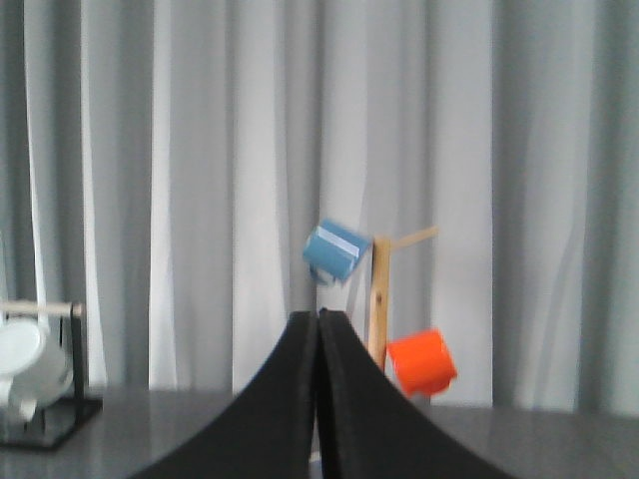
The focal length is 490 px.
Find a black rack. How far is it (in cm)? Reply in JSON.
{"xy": [61, 419], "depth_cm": 69.2}
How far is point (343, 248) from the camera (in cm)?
58.4
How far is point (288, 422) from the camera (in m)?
0.07
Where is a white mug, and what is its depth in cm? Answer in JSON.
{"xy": [36, 373], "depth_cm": 58.8}
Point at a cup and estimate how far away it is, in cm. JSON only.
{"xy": [420, 356], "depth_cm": 59.4}
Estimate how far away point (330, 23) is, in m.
0.71
